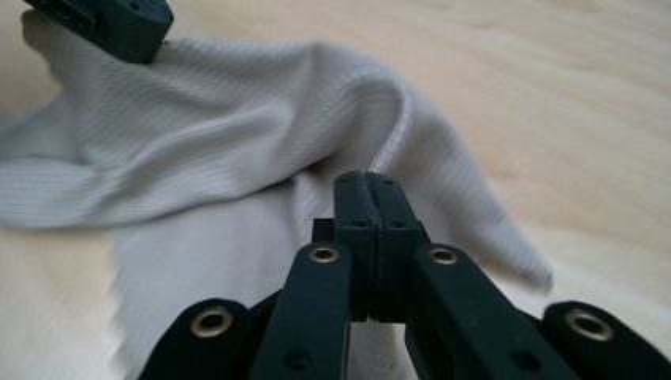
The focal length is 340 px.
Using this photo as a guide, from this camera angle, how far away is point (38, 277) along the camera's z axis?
5.47 inches

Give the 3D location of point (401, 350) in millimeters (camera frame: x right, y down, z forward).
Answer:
(20, 47, 101)

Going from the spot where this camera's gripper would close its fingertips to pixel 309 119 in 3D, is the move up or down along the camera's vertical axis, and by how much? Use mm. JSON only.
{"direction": "up", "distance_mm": 33}

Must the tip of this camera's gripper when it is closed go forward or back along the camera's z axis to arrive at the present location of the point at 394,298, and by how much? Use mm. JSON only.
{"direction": "back", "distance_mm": 33}

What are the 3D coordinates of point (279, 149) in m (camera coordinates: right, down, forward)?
(-0.021, -0.016, 0.135)

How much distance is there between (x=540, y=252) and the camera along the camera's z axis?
14.0 centimetres

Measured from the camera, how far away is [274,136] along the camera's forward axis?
0.450 feet

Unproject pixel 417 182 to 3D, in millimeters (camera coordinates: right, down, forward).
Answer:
(27, -3, 111)

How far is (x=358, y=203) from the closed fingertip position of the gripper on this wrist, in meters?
0.027

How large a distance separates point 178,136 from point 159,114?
1.3 cm

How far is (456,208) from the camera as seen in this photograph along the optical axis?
112mm

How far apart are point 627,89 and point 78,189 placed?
0.907 ft

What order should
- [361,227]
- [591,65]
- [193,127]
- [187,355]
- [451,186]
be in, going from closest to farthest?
1. [187,355]
2. [361,227]
3. [451,186]
4. [193,127]
5. [591,65]

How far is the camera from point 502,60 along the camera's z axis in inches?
7.98

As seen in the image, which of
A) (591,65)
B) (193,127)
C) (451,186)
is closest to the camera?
(451,186)

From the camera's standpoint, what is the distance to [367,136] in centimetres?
11.8

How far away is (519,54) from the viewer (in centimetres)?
20.5

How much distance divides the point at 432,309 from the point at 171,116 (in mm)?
121

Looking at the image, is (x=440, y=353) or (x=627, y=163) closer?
(x=440, y=353)

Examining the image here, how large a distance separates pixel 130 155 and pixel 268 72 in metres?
0.066

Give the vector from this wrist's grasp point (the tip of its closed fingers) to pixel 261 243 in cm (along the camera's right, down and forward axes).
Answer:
(-3.9, 1.3, 2.8)

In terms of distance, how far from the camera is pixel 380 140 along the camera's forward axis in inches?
4.49

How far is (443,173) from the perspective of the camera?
0.105 m

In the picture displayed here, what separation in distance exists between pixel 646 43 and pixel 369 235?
246 millimetres

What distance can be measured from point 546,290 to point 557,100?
0.363ft

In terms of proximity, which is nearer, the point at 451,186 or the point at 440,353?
the point at 440,353

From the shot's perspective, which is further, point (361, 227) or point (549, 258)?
point (549, 258)
